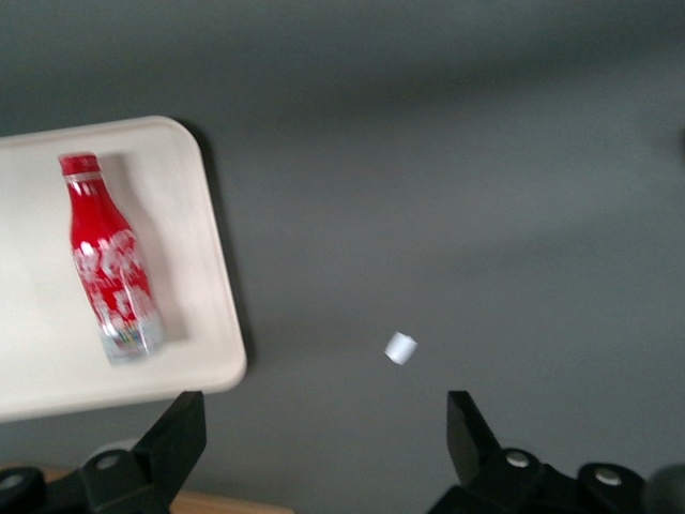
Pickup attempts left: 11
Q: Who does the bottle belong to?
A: I can't tell from the photo who owns the bottle.
Q: Need to know if the coke bottle at (110, 258) is further from the camera than the beige tray at (43, 354).
A: nope
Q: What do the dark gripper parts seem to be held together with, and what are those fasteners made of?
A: Screws, seemingly metal
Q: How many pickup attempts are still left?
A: There are 11 pickup attempts left.
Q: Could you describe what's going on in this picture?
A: A red bottle with white designs lies on a pale tray at the left, on a plain grey surface. A small white object sits by itself on the surface, and two black gripper fingers reach in from the bottom edge.
Q: Which sits further from the lens, pixel (614, 496) or the small white scrap at (401, 347)?
A: the small white scrap at (401, 347)
Q: What's the distance from my viewpoint to pixel (295, 291), in inches?
A: about 16.2 in
